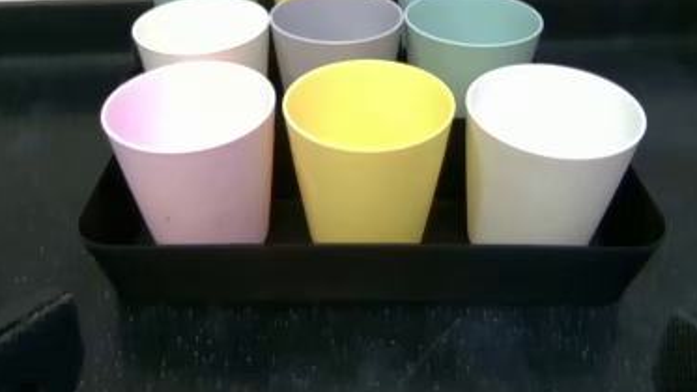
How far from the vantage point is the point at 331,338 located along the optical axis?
0.909 ft

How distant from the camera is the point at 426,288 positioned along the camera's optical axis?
0.286 metres

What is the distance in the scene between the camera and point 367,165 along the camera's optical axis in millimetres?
245

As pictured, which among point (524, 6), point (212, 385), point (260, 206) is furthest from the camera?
point (524, 6)

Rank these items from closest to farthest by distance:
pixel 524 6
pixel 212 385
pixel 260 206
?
1. pixel 212 385
2. pixel 260 206
3. pixel 524 6

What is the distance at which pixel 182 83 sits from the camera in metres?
0.283

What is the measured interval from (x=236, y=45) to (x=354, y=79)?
6.8 centimetres

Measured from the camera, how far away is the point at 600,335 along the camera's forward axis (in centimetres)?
27.7

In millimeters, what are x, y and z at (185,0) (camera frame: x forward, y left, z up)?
(351, 97, 116)

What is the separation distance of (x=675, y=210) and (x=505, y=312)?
0.426ft

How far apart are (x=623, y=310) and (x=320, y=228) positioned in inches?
5.74

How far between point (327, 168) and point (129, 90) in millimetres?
97

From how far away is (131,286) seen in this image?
0.924ft

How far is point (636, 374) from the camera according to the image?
0.262 metres

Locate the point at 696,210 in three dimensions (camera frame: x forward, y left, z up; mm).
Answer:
(341, -194, -7)

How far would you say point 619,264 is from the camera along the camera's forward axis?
0.266m

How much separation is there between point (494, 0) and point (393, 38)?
7.7cm

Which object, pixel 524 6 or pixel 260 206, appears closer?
pixel 260 206

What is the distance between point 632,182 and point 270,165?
17.3 cm

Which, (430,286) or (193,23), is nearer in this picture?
(430,286)

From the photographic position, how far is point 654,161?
0.377 metres

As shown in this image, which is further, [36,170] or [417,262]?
[36,170]

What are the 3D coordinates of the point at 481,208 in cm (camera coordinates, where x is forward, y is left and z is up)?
(28.1, -6.1, -0.5)
